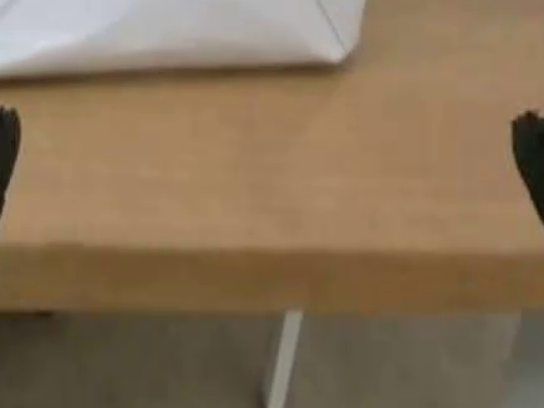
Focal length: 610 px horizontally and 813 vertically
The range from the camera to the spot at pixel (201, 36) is 26.4 cm.
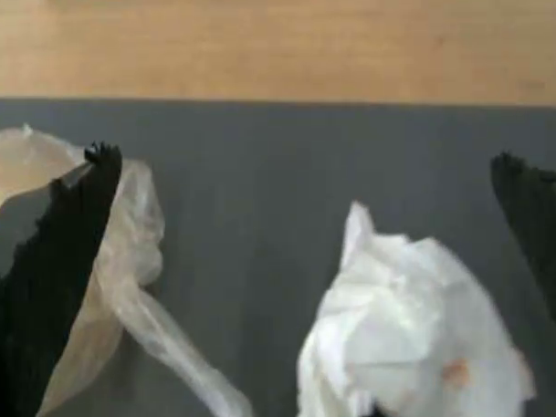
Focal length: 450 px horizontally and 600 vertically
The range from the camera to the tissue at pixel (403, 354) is 13.6 cm.
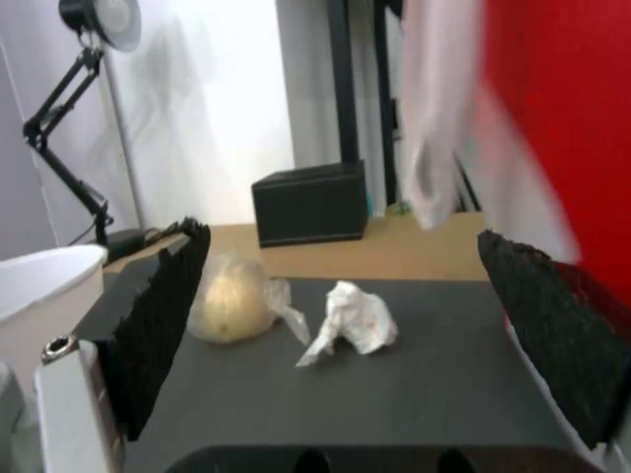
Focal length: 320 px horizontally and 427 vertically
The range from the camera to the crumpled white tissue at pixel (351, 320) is 30.5 cm.
